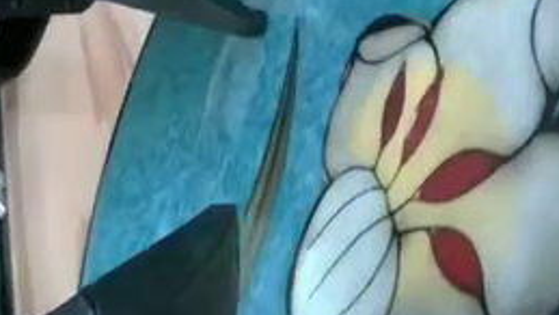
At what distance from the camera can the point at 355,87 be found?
153mm

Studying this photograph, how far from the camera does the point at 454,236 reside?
0.116 m

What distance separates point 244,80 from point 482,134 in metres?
0.089

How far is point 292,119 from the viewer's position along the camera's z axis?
0.171 m

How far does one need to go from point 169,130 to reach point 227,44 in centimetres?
3.2

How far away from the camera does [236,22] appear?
7.66 inches

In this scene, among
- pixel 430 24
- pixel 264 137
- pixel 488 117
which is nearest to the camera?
pixel 488 117

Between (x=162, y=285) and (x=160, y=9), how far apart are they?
0.134 meters

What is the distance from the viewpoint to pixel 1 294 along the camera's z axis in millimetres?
356

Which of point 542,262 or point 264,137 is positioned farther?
point 264,137

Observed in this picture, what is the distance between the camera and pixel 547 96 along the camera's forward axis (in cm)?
10.8

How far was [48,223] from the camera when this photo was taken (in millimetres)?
315

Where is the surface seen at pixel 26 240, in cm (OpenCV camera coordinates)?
(-11.2, 3.7, 33.1)

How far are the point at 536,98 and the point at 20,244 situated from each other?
28.3 centimetres

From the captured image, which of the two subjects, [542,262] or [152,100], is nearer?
[542,262]

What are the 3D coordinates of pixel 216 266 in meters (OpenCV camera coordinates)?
(-0.007, 0.013, 0.089)

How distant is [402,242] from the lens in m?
0.126

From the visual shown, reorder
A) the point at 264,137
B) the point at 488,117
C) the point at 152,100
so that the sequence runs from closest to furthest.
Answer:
the point at 488,117 → the point at 264,137 → the point at 152,100

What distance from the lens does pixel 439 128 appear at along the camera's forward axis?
127 millimetres

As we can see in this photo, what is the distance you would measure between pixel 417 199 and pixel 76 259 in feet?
0.614

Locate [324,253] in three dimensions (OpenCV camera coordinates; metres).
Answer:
(0.010, 0.019, 0.145)
